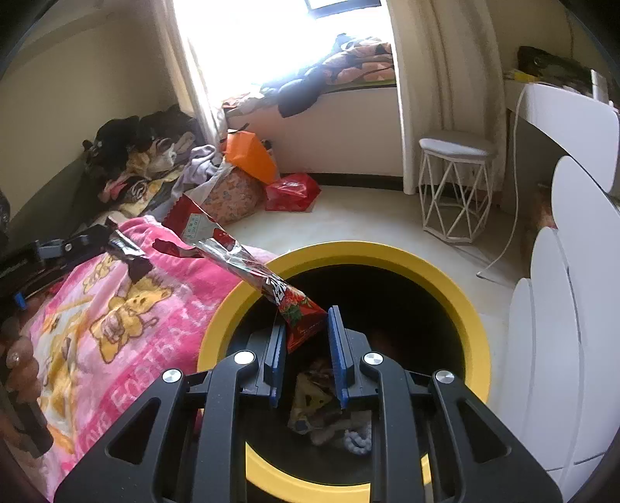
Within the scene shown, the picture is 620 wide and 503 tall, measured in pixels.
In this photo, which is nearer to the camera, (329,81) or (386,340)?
(386,340)

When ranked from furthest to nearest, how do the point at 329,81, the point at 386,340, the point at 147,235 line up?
the point at 329,81
the point at 147,235
the point at 386,340

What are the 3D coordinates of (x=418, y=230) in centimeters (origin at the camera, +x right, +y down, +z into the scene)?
(53.8, -11.6, 107.9)

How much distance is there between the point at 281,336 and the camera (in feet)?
0.306

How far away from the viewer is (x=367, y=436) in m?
0.214

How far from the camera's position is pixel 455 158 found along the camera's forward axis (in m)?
0.691

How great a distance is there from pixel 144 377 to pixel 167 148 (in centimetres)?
177.8

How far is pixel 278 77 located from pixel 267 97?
0.161 m

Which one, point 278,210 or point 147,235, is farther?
point 278,210

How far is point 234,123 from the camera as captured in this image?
1.640 metres

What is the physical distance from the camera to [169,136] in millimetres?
1468

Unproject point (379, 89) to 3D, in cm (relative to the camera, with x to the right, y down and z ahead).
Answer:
(37.5, -87.7, 99.8)

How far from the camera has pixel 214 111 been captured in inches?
60.84

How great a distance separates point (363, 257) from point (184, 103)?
2036mm

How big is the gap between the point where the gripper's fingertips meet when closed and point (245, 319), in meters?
0.135

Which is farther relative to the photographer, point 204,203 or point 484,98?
point 204,203

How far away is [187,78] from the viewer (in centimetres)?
128.0

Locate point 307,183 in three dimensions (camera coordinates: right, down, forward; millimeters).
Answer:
(-12, -466, 1535)

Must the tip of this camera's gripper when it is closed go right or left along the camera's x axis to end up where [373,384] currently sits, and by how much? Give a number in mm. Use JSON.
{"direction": "right", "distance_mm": 21}

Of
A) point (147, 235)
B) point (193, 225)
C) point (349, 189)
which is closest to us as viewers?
point (193, 225)

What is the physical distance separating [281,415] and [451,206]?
1236mm

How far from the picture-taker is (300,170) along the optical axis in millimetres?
1667

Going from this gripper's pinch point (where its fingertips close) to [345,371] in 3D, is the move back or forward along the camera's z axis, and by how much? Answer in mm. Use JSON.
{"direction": "back", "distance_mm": 55}

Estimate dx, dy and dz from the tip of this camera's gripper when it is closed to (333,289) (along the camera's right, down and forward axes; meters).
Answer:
(0.028, 0.007, 0.157)

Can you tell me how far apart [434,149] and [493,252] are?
1.746 ft

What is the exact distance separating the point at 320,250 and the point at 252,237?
1171 mm

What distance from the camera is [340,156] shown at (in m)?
1.439
